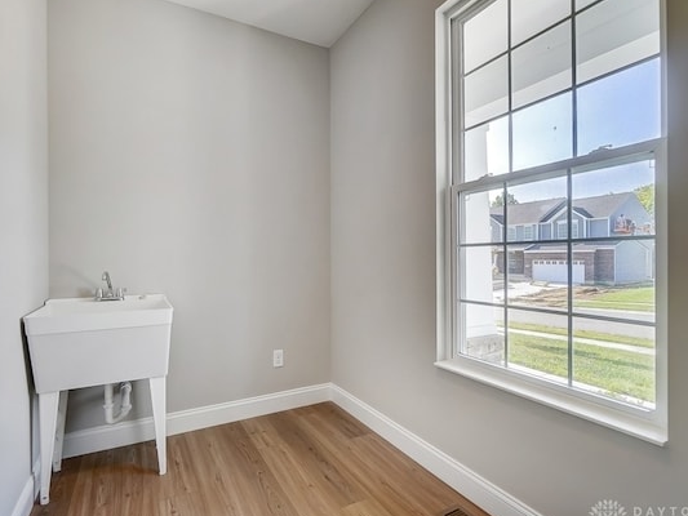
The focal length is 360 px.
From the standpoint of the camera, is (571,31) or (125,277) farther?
(125,277)

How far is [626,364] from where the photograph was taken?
49.9 inches

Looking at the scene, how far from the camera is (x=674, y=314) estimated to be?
1106mm

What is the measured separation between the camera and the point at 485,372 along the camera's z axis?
1.71 meters

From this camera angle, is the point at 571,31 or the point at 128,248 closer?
the point at 571,31

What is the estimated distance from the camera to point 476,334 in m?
1.81

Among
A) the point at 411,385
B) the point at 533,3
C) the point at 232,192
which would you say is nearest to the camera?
the point at 533,3

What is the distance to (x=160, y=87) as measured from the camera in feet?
7.16

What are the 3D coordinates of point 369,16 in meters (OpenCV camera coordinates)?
(0.16, -1.59, 2.37)

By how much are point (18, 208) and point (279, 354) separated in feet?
5.73

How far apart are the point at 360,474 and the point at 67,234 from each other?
208 cm

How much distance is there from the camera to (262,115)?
8.32 feet

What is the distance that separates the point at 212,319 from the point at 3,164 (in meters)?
1.39

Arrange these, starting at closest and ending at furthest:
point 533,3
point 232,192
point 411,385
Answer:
point 533,3, point 411,385, point 232,192

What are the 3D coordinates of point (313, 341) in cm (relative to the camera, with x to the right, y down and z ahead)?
(-25, 65, 274)

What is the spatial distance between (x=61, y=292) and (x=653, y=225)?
2681 millimetres

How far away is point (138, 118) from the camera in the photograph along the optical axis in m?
2.11

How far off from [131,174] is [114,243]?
0.43m

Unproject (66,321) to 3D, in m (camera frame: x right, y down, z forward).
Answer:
(-1.26, 0.29, 1.53)

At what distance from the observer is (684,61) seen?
1.10 m

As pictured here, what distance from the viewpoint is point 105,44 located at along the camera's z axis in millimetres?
2028

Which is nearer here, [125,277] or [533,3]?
[533,3]

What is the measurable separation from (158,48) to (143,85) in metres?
0.27
